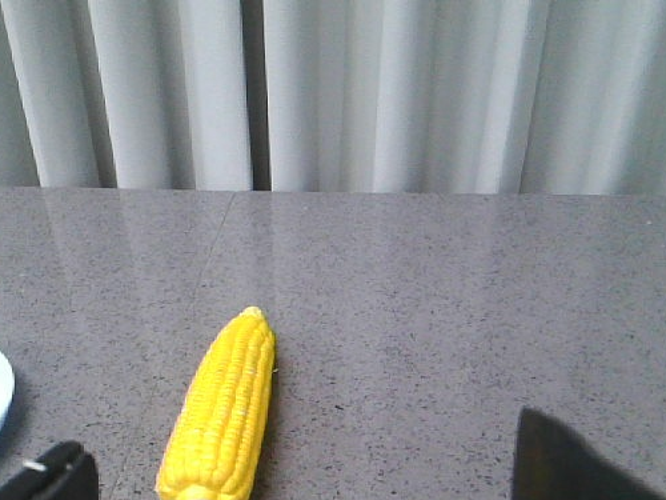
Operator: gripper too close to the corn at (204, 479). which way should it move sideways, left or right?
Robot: Right.
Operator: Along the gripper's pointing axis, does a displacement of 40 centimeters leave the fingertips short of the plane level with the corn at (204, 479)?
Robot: No.
